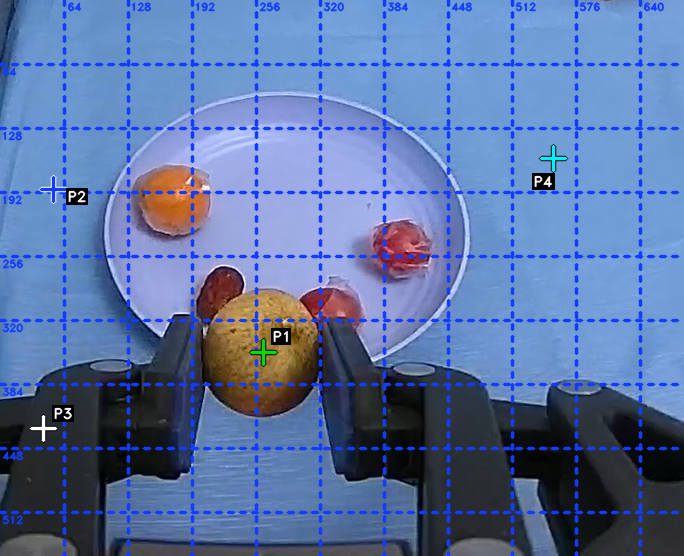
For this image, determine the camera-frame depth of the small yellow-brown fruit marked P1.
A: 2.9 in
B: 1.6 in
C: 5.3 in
C
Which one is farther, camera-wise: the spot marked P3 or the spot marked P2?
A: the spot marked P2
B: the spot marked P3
A
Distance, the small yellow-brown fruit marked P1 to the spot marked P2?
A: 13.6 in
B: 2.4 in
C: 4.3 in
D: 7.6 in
A
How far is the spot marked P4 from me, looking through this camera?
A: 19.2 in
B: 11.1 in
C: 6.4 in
A
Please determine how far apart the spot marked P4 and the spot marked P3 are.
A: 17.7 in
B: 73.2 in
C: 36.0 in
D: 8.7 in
A
